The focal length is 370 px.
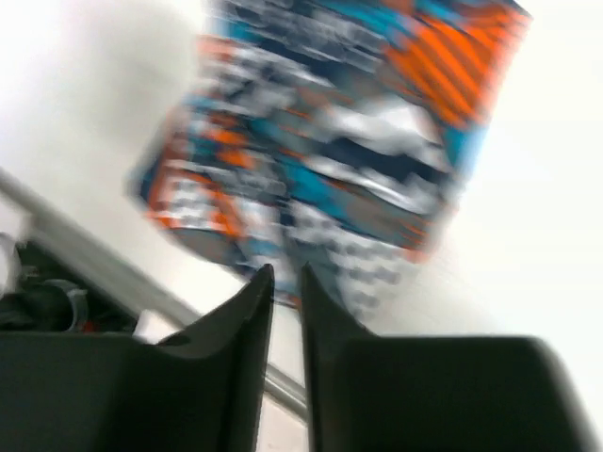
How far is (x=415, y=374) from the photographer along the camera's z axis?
0.032m

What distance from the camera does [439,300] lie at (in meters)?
0.309

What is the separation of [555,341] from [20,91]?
23.42 inches

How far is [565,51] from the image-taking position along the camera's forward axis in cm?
25.5

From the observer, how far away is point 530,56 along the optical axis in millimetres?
262

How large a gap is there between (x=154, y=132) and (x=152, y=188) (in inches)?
2.27

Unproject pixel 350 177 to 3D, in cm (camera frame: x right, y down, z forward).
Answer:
(3.9, -4.4, 30.0)

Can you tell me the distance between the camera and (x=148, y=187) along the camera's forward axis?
37.1cm

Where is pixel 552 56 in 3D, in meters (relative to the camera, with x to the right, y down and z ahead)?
(0.177, -0.124, 0.257)

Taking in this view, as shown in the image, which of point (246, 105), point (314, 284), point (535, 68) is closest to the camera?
point (314, 284)

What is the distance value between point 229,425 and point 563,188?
0.970 ft

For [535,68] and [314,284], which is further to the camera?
[535,68]

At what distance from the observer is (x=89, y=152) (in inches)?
15.79

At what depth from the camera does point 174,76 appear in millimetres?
355

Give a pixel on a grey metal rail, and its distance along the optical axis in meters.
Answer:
(95, 255), 0.425 meters

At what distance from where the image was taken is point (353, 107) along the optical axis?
0.289m

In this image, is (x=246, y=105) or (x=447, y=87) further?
(x=246, y=105)

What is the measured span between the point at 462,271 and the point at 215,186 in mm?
228
